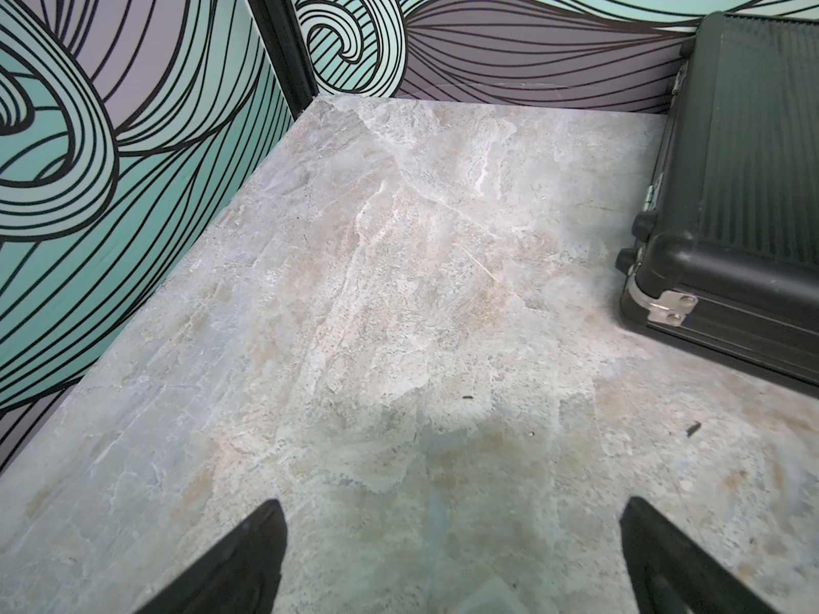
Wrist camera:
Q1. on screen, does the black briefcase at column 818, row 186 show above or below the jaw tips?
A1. In the frame, the black briefcase at column 818, row 186 is above the jaw tips.

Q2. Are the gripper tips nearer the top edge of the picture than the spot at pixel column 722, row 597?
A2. Yes.

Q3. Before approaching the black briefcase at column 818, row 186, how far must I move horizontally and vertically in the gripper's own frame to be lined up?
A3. You'd move 18.2 centimeters right and 6.4 centimeters up.

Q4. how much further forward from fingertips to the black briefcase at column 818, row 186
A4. About 11.7 centimeters.

